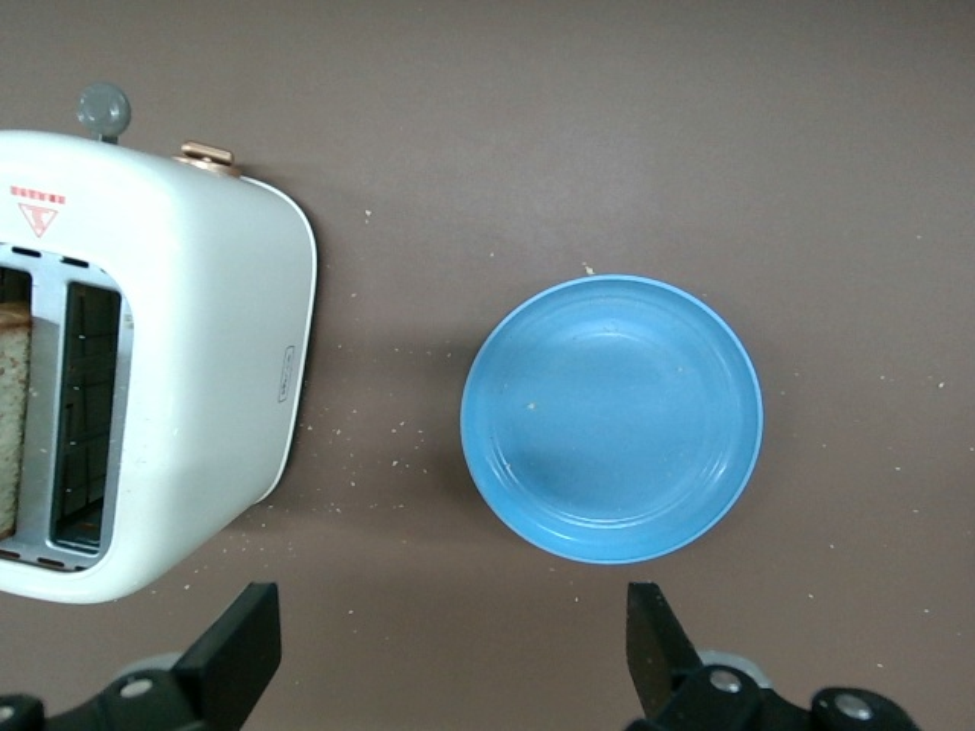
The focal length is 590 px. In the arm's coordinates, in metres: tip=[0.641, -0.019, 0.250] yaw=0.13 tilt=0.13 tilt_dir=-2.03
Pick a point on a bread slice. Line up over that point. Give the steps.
Bread slice: pixel (15, 312)
Going straight down, the gripper lands at: (504, 391)
Error right in the image ~ -0.211 m
Error up in the image ~ 0.071 m
Image right, in the arm's axes = (cos(yaw), sin(yaw)) = (cos(0.13), sin(0.13)) = (0.992, 0.130)
Image up, in the arm's axes = (-sin(yaw), cos(yaw)) = (-0.130, 0.992)
Move = error right * image right + error up * image up = -0.211 * (0.992, 0.130) + 0.071 * (-0.130, 0.992) = (-0.219, 0.043) m
Target = tip + move = (0.641, -0.019) + (-0.219, 0.043) = (0.422, 0.024) m
Distance to move = sqrt((-0.219)**2 + 0.043**2) = 0.223 m
Already lined up (within 0.02 m)? 0.223 >= 0.02, so no
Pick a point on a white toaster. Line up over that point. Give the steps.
White toaster: pixel (157, 274)
Going straight down, the gripper lands at: (504, 391)
Error right in the image ~ -0.142 m
Error up in the image ~ 0.087 m
Image right, in the arm's axes = (cos(yaw), sin(yaw)) = (cos(0.13), sin(0.13)) = (0.992, 0.130)
Image up, in the arm's axes = (-sin(yaw), cos(yaw)) = (-0.130, 0.992)
Move = error right * image right + error up * image up = -0.142 * (0.992, 0.130) + 0.087 * (-0.130, 0.992) = (-0.152, 0.068) m
Target = tip + move = (0.641, -0.019) + (-0.152, 0.068) = (0.489, 0.049) m
Distance to move = sqrt((-0.152)**2 + 0.068**2) = 0.167 m
Already lined up (within 0.02 m)? 0.167 >= 0.02, so no
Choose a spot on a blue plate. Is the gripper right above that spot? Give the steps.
Blue plate: pixel (611, 410)
Going straight down, the gripper lands at: (504, 391)
Error right in the image ~ 0.074 m
Error up in the image ~ -0.016 m
Image right, in the arm's axes = (cos(yaw), sin(yaw)) = (cos(0.13), sin(0.13)) = (0.992, 0.130)
Image up, in the arm's axes = (-sin(yaw), cos(yaw)) = (-0.130, 0.992)
Move = error right * image right + error up * image up = 0.074 * (0.992, 0.130) + (-0.016) * (-0.130, 0.992) = (0.075, -0.006) m
Target = tip + move = (0.641, -0.019) + (0.075, -0.006) = (0.716, -0.025) m
Distance to move = sqrt(0.075**2 + (-0.006)**2) = 0.075 m
Lined up (within 0.02 m)? 0.075 >= 0.02, so no
